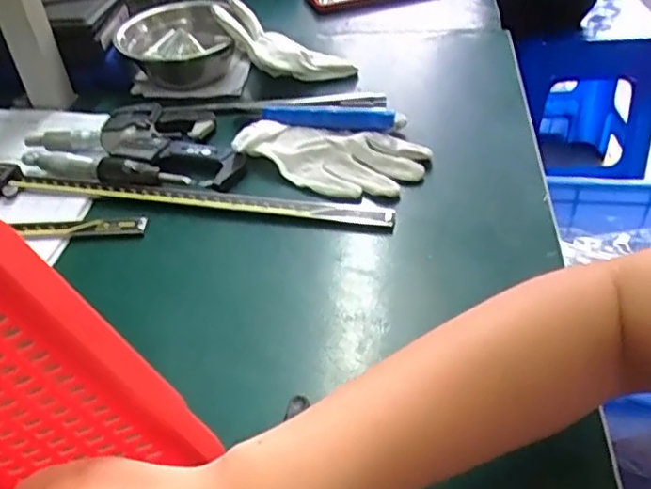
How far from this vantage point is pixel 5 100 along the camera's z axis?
599mm

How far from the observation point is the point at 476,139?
0.513 meters

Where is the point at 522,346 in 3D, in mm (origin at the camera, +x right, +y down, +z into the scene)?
(82, 42, 262)

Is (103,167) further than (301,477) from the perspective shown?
Yes

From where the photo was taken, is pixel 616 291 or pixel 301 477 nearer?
pixel 301 477

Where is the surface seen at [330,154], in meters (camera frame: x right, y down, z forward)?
(0.004, -0.071, 0.502)

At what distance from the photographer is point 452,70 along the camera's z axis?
597mm

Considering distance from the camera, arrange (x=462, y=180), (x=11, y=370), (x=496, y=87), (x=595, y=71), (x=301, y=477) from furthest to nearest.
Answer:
(x=595, y=71) > (x=496, y=87) > (x=462, y=180) > (x=11, y=370) > (x=301, y=477)

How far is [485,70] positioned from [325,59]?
14.9 centimetres

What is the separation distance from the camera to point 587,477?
1.000 feet

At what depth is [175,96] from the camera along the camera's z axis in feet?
1.986

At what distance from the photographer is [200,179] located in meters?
0.500

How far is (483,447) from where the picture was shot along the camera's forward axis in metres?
0.265

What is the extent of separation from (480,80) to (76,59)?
0.375 m

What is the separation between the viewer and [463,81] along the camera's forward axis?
58.1 centimetres

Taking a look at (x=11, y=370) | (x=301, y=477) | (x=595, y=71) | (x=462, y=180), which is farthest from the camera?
(x=595, y=71)

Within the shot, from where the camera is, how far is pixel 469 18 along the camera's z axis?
2.315 feet

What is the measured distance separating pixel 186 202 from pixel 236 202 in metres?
0.039

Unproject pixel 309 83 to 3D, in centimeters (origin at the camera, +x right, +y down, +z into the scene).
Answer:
(-1.6, -15.3, 60.1)

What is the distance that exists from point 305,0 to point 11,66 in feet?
1.107

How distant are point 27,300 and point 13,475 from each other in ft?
0.369

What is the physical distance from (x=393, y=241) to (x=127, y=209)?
20.6 cm

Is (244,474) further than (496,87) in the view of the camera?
No
